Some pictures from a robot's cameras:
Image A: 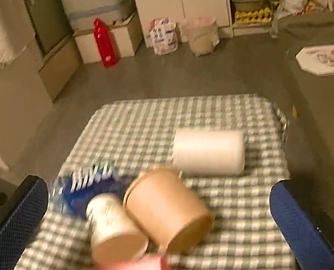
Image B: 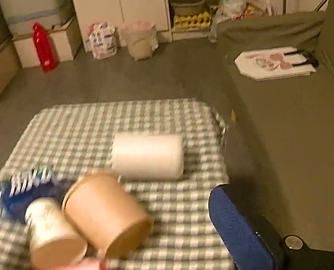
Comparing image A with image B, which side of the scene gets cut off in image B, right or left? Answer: Left
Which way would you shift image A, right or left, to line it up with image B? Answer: Left
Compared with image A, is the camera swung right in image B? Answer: Yes
